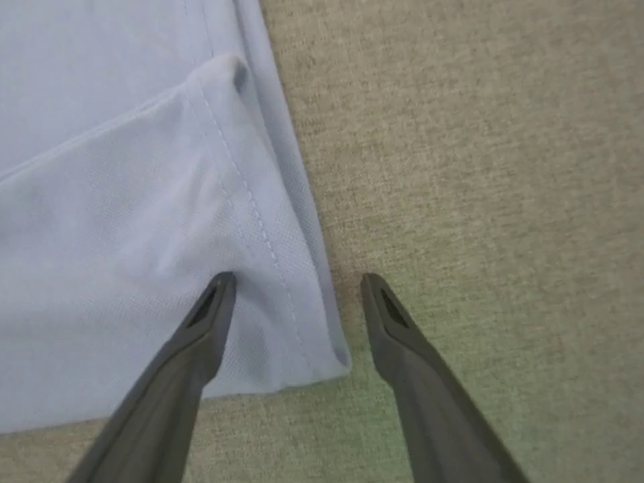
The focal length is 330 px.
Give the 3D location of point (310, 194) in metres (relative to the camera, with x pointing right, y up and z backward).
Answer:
(-0.004, 0.015, -0.105)

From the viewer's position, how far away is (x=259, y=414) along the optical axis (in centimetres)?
10.4

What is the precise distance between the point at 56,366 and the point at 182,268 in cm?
5.9

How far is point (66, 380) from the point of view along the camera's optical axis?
0.349 feet

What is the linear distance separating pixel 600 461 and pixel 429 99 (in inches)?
4.86

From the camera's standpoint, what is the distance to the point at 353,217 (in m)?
0.10

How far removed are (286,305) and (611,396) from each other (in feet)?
0.33

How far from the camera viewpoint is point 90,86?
0.364 feet

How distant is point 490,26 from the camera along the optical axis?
110 millimetres

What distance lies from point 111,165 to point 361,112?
0.09 meters

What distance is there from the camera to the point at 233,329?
10.3 centimetres

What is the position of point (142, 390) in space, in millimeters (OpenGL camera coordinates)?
(-36, -30, -63)

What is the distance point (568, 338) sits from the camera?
102 millimetres

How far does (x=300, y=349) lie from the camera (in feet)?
0.33

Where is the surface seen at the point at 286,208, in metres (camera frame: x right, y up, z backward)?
(-0.011, 0.010, -0.100)

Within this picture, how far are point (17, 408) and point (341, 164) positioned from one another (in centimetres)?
14.2

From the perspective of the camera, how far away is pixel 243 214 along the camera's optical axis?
100 mm

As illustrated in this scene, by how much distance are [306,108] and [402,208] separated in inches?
1.78
